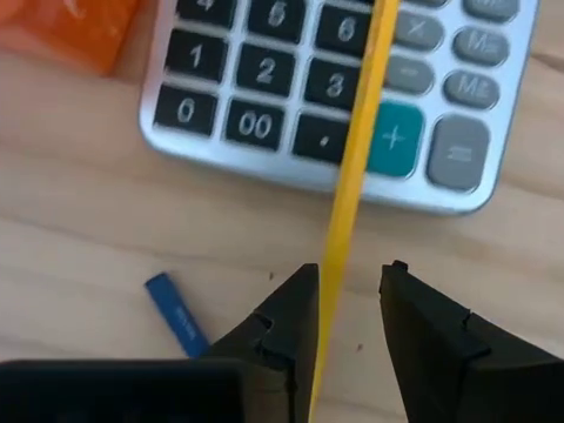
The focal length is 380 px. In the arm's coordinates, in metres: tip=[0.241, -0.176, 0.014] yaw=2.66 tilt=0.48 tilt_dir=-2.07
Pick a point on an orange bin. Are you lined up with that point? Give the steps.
Orange bin: pixel (71, 31)
Going straight down, the gripper lands at: (347, 275)
Gap right in the image ≈ -0.077 m
Gap up in the image ≈ 0.066 m
Image right, in the arm's axes = (cos(yaw), sin(yaw)) = (cos(2.66), sin(2.66)) = (-0.886, 0.463)
Image up, in the arm's axes = (-sin(yaw), cos(yaw)) = (-0.463, -0.886)
Move = gap right · image right + gap up · image up = -0.077 · (-0.886, 0.463) + 0.066 · (-0.463, -0.886) = (0.038, -0.094) m
Goal = tip + move = (0.241, -0.176) + (0.038, -0.094) = (0.279, -0.270) m
Length of the move = √(0.038² + (-0.094)²) = 0.101 m
Lined up (within 0.02 m)? 0.101 ≥ 0.02, so no
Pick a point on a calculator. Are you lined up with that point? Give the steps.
Calculator: pixel (254, 71)
Going straight down, the gripper lands at: (347, 275)
Gap right in the image ≈ -0.031 m
Gap up in the image ≈ 0.064 m
Image right, in the arm's axes = (cos(yaw), sin(yaw)) = (cos(2.66), sin(2.66)) = (-0.886, 0.463)
Image up, in the arm's axes = (-sin(yaw), cos(yaw)) = (-0.463, -0.886)
Move = gap right · image right + gap up · image up = -0.031 · (-0.886, 0.463) + 0.064 · (-0.463, -0.886) = (-0.002, -0.071) m
Goal = tip + move = (0.241, -0.176) + (-0.002, -0.071) = (0.239, -0.247) m
Length of the move = √((-0.002)² + (-0.071)²) = 0.071 m
Lined up (within 0.02 m)? 0.071 ≥ 0.02, so no
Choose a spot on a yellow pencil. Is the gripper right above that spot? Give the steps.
Yellow pencil: pixel (342, 229)
Going straight down, the gripper lands at: (347, 275)
Gap right in the image ≈ -0.004 m
Gap up in the image ≈ 0.014 m
Image right, in the arm's axes = (cos(yaw), sin(yaw)) = (cos(2.66), sin(2.66)) = (-0.886, 0.463)
Image up, in the arm's axes = (-sin(yaw), cos(yaw)) = (-0.463, -0.886)
Move = gap right · image right + gap up · image up = -0.004 · (-0.886, 0.463) + 0.014 · (-0.463, -0.886) = (-0.003, -0.014) m
Goal = tip + move = (0.241, -0.176) + (-0.003, -0.014) = (0.238, -0.190) m
Length of the move = √((-0.003)² + (-0.014)²) = 0.014 m
Lined up (within 0.02 m)? 0.014 < 0.02, so yes
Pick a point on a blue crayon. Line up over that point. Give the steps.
Blue crayon: pixel (160, 286)
Going straight down, the gripper lands at: (347, 275)
Gap right in the image ≈ -0.063 m
Gap up in the image ≈ -0.003 m
Image right, in the arm's axes = (cos(yaw), sin(yaw)) = (cos(2.66), sin(2.66)) = (-0.886, 0.463)
Image up, in the arm's axes = (-sin(yaw), cos(yaw)) = (-0.463, -0.886)
Move = gap right · image right + gap up · image up = -0.063 · (-0.886, 0.463) + (-0.003) · (-0.463, -0.886) = (0.057, -0.027) m
Goal = tip + move = (0.241, -0.176) + (0.057, -0.027) = (0.298, -0.203) m
Length of the move = √(0.057² + (-0.027)²) = 0.063 m
Already lined up (within 0.02 m)? 0.063 ≥ 0.02, so no
